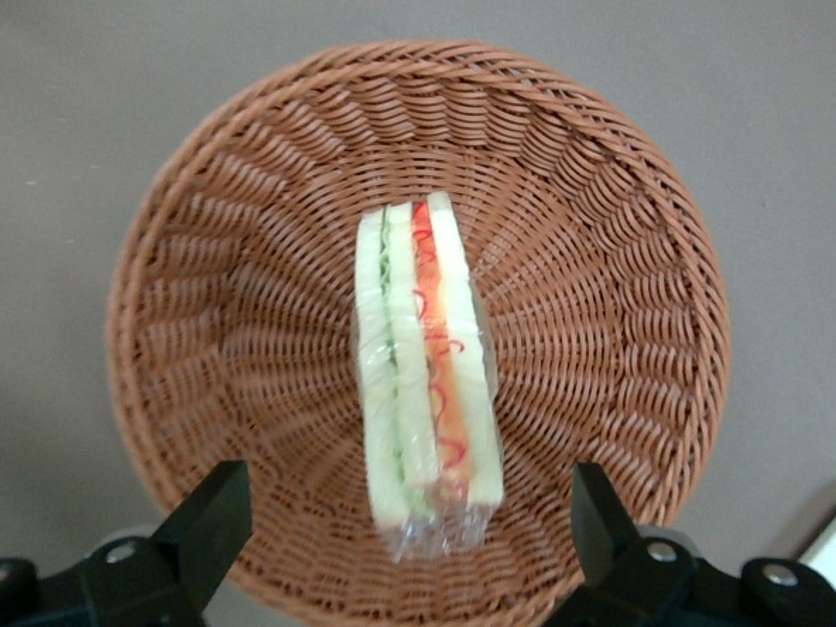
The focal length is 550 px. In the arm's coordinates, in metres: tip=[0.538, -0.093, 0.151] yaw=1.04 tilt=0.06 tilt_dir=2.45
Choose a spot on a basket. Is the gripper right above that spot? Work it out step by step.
Basket: at (212, 232)
Spot straight below the gripper: (420, 435)
Error right in the picture ≈ -0.105 m
Error up in the picture ≈ 0.073 m
Picture right, in the arm's axes = (cos(yaw), sin(yaw)) = (cos(1.04), sin(1.04)) = (0.506, 0.862)
Picture up, in the arm's axes = (-sin(yaw), cos(yaw)) = (-0.862, 0.506)
Move = error right · picture right + error up · picture up = -0.105 · (0.506, 0.862) + 0.073 · (-0.862, 0.506) = (-0.116, -0.054) m
New position = tip + move = (0.538, -0.093) + (-0.116, -0.054) = (0.422, -0.147) m
Length of the move = √((-0.116)² + (-0.054)²) = 0.128 m
Lined up (within 0.02 m)? 0.128 ≥ 0.02, so no
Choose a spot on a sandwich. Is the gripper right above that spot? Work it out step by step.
Sandwich: at (421, 373)
Spot straight below the gripper: (420, 435)
Error right in the picture ≈ 0.000 m
Error up in the picture ≈ 0.017 m
Picture right, in the arm's axes = (cos(yaw), sin(yaw)) = (cos(1.04), sin(1.04)) = (0.506, 0.862)
Picture up, in the arm's axes = (-sin(yaw), cos(yaw)) = (-0.862, 0.506)
Move = error right · picture right + error up · picture up = 0.000 · (0.506, 0.862) + 0.017 · (-0.862, 0.506) = (-0.015, 0.009) m
New position = tip + move = (0.538, -0.093) + (-0.015, 0.009) = (0.523, -0.084) m
Length of the move = √((-0.015)² + 0.009²) = 0.017 m
Lined up (within 0.02 m)? 0.017 < 0.02, so yes
